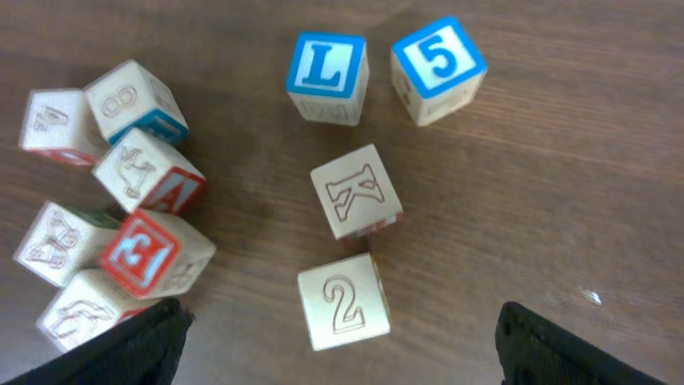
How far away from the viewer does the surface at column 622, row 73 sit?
Around 16.7 cm.
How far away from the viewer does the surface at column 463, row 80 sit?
Around 14.5 cm.
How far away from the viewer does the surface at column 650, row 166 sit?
Around 15.7 cm.
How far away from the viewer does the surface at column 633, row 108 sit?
Around 16.3 cm.
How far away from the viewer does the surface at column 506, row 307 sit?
Around 9.2 cm.
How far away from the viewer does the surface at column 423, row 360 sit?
Around 15.4 cm.
